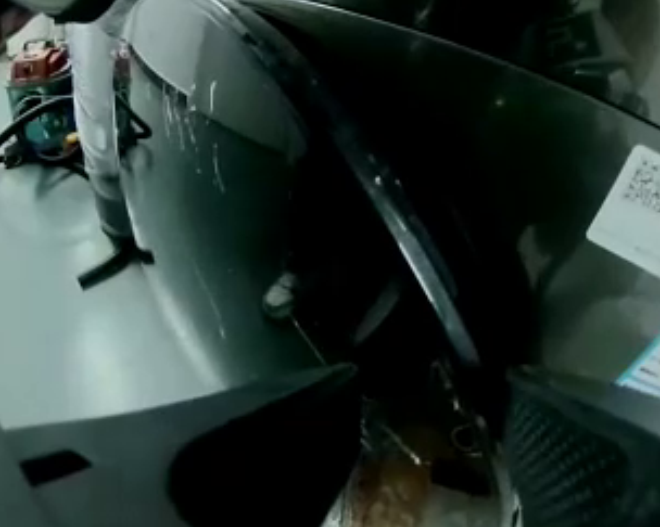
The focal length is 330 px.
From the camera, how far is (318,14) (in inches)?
4.48

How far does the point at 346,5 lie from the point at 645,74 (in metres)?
0.11

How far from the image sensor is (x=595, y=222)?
0.07 meters

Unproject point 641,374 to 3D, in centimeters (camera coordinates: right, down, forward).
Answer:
(10.0, 4.4, 7.8)

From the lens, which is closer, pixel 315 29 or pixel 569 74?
pixel 569 74

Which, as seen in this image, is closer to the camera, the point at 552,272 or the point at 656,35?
the point at 656,35

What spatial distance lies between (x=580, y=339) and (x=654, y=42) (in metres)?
0.10

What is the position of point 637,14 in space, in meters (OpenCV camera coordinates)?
(0.070, -0.059, 0.041)

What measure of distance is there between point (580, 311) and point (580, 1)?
0.10 metres

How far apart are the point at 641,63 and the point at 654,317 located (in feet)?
0.25

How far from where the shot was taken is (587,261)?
7.8cm

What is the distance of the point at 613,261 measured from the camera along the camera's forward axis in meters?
0.07

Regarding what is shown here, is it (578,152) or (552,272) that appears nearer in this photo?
(578,152)

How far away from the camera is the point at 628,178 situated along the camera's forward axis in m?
0.06

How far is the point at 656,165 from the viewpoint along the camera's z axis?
0.174 feet

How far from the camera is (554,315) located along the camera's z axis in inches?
3.71

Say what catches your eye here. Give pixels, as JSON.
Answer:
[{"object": "door", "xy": [285, 178]}]

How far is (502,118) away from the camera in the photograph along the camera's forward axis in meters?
0.08
